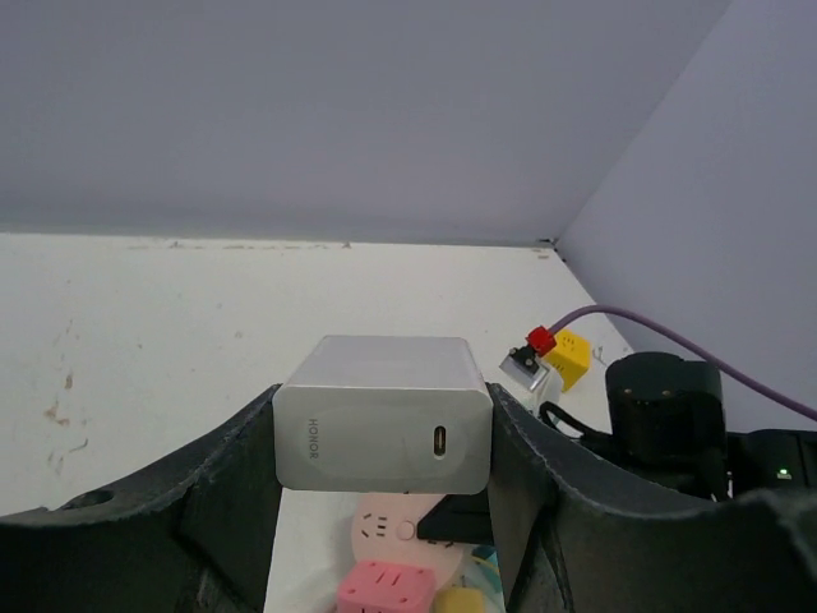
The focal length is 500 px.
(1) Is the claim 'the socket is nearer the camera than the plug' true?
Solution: no
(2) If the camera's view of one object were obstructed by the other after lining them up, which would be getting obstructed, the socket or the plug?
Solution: the socket
